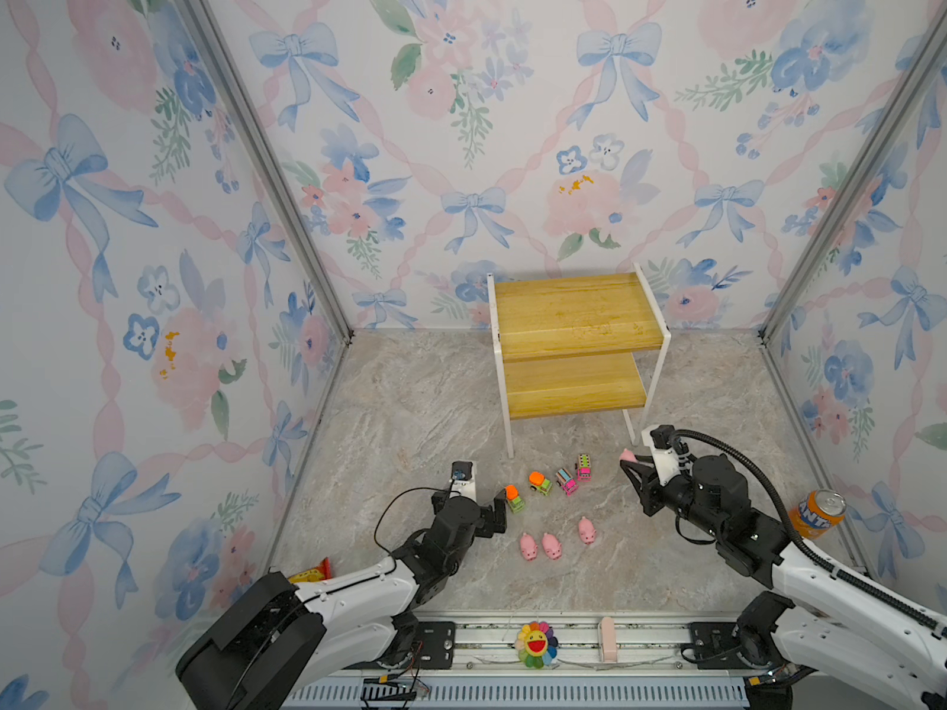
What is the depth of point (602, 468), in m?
0.97
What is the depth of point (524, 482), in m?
0.94
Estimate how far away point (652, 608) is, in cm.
79.7
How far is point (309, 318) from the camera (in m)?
1.09
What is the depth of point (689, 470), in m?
0.74
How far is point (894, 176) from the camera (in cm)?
83.6
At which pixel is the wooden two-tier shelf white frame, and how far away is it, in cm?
(559, 338), 76.1 cm
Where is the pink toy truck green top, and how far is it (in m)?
(585, 470), 0.935 m
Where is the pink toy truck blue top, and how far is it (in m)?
(563, 477), 0.920 m
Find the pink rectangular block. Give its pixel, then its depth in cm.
(610, 653), 73.2 cm
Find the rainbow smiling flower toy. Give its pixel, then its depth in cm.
(537, 643), 75.4 cm
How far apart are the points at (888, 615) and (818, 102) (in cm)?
84.9
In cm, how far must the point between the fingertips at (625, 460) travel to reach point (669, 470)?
11.4
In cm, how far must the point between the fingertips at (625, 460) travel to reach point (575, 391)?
17.9
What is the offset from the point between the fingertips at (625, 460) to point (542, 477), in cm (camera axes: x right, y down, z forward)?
-14.7, 5.9, 12.0
